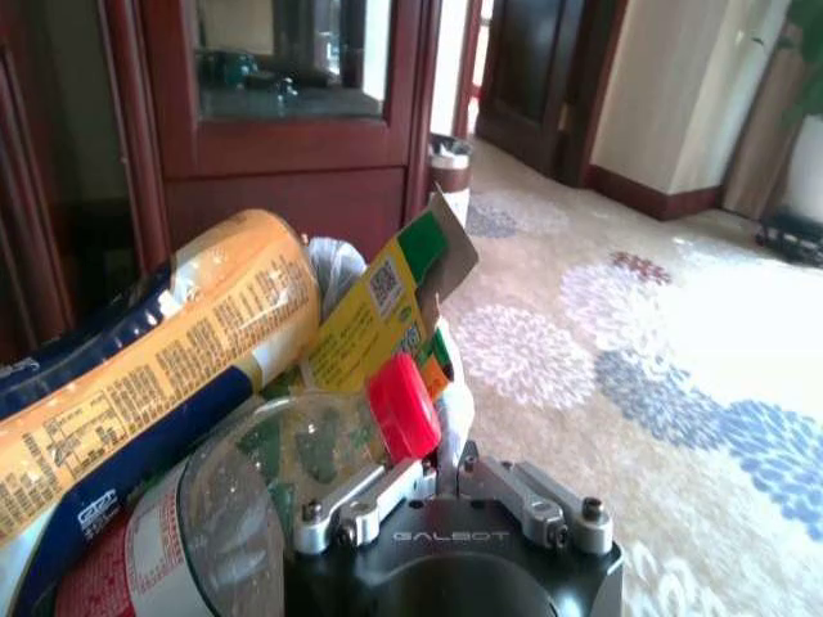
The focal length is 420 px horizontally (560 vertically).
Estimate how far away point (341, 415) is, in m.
0.17
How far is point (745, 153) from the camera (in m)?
2.17
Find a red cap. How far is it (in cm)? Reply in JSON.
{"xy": [399, 397], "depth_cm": 16.2}
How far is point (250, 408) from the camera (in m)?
0.21
